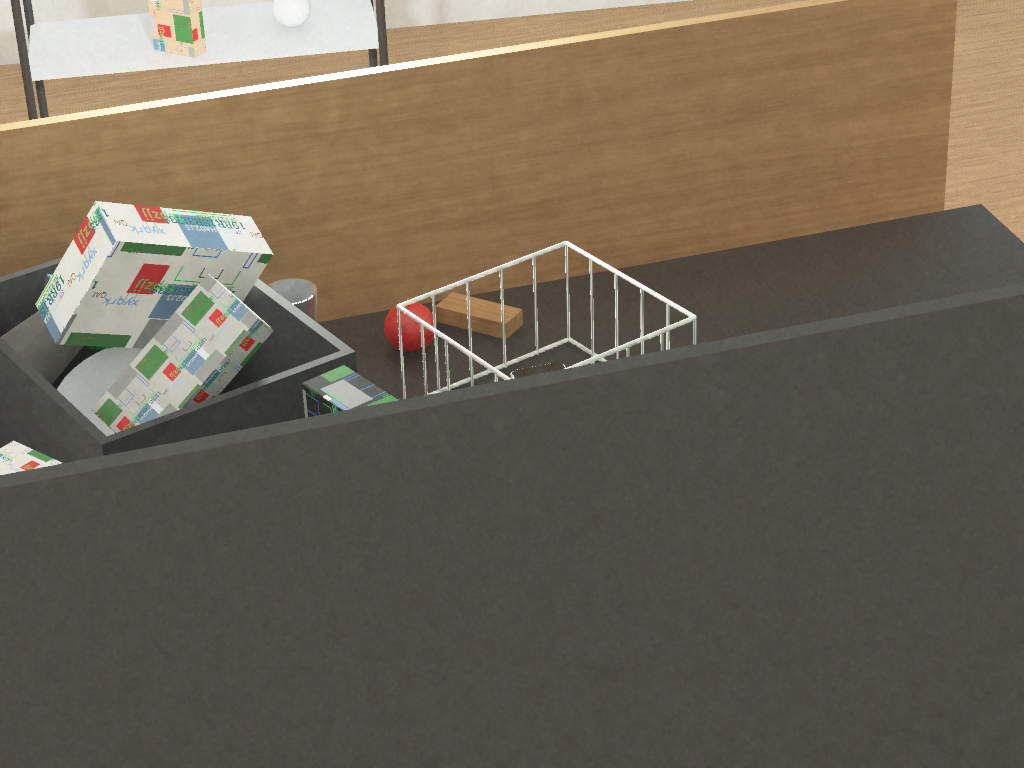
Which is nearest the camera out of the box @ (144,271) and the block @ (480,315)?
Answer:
The box.
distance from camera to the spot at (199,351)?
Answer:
Around 2.45m.
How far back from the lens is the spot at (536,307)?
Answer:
Around 2.89m.
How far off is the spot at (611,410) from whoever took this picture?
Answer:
Around 2.10m.
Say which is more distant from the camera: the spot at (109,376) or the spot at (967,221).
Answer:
The spot at (967,221).
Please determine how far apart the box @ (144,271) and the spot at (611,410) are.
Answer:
Around 0.66m.
